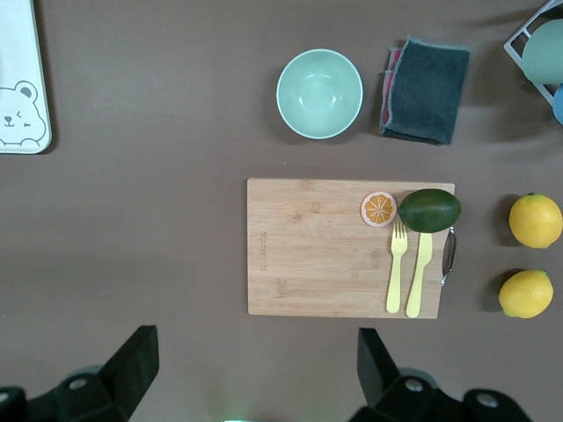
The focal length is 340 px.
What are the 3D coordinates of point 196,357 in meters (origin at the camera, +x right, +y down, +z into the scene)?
(-0.161, 0.269, 0.628)

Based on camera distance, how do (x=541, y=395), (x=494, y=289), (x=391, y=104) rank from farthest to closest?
(x=541, y=395) → (x=494, y=289) → (x=391, y=104)

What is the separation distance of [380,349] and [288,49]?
0.48 metres

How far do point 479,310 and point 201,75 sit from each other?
2.004ft

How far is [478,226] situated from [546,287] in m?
0.13

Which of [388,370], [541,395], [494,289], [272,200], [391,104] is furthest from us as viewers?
[541,395]

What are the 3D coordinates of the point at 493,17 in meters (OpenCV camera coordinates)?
(0.307, -0.285, 0.492)

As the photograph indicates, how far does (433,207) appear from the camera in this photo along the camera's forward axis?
0.48m

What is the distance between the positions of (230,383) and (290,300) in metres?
0.21

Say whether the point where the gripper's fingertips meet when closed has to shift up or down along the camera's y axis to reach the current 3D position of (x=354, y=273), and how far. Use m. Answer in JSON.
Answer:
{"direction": "down", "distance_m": 0.044}

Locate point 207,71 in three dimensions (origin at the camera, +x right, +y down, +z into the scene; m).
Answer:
(-0.117, -0.216, 0.519)

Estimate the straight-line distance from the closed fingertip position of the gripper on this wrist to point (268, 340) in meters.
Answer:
0.48

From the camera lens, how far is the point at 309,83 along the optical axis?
0.50 metres

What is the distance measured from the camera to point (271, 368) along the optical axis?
62.9 cm

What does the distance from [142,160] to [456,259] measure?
0.55 metres

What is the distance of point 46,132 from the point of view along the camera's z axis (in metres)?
0.54

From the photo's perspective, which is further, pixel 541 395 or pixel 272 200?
pixel 541 395

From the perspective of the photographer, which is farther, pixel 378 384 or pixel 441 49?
pixel 441 49

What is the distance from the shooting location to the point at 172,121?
0.54 m

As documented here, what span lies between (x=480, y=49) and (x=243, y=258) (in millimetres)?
492

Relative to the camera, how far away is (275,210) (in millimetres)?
551

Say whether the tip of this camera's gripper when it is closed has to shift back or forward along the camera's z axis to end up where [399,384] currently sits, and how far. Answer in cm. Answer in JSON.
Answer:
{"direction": "back", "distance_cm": 5.8}

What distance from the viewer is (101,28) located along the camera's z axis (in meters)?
0.51

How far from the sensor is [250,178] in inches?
21.74

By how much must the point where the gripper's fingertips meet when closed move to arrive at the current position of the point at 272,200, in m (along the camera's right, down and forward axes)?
(-0.007, -0.078, 0.384)

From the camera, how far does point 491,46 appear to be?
0.50m
